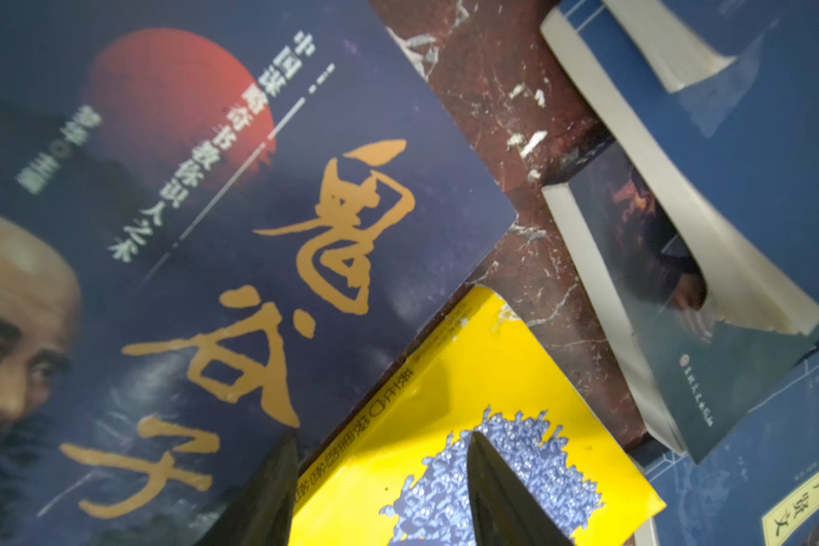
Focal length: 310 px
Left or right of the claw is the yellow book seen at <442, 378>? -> right
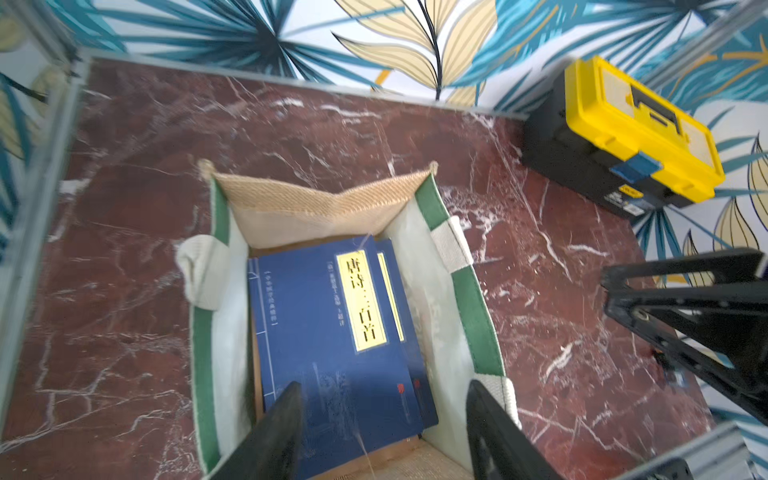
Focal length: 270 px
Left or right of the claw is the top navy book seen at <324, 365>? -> left
